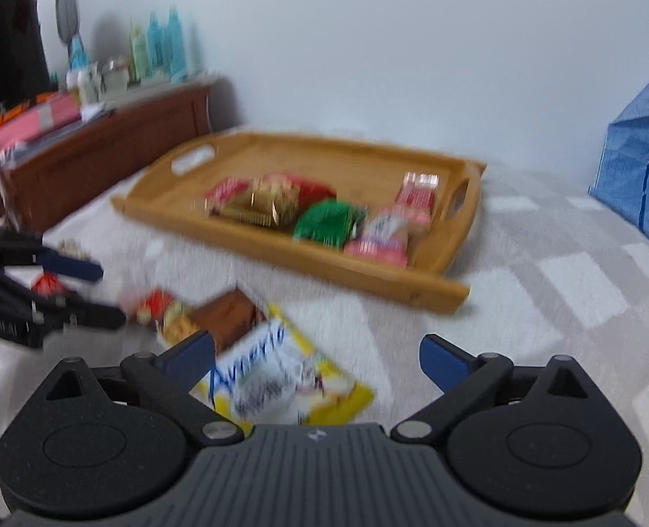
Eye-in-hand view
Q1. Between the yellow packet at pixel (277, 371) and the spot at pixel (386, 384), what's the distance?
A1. It comes to 6.0 centimeters.

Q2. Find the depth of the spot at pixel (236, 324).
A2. Somewhere near 18.2 centimeters.

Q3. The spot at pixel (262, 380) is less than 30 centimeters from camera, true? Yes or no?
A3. Yes

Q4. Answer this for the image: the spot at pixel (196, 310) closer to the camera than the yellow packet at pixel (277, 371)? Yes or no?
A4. No

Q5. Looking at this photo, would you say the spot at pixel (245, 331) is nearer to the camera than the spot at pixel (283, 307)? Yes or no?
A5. Yes

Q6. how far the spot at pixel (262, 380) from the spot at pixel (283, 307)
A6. About 6.6 centimeters, straight-line.

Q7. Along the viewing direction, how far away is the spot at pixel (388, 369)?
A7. The depth is 18.2 centimeters.

